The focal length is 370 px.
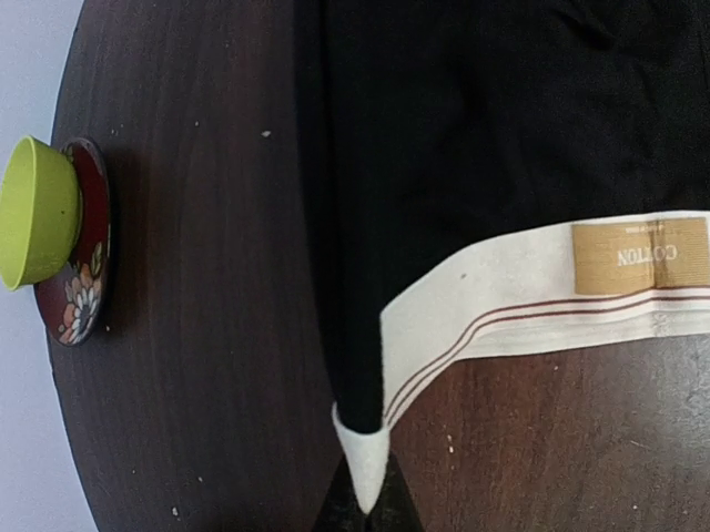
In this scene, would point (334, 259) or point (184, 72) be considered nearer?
point (334, 259)

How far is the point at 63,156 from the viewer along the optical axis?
0.203 metres

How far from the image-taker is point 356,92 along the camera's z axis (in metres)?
0.146

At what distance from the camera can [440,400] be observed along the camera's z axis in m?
0.138

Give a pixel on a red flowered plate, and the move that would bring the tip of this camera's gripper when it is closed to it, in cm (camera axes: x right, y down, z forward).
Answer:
[80,283], offset (-21.4, -4.9, 13.1)

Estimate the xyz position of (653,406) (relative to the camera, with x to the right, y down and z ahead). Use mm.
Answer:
(110, 49, 107)

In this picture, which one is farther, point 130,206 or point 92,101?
point 92,101

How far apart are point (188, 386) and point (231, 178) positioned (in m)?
0.117

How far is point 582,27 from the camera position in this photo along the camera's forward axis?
0.354 ft

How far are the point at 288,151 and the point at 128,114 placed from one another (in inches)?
6.11

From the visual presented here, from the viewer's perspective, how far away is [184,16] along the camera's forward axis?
0.635 feet

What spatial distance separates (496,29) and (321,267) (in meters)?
0.125

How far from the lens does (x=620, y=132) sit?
0.352ft

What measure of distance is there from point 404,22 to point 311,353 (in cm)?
15.1

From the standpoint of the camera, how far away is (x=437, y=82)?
0.438 ft

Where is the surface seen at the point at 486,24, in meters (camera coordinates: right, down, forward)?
(0.050, -0.103, 0.123)

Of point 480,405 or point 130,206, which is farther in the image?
point 130,206

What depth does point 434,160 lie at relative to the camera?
0.135 meters
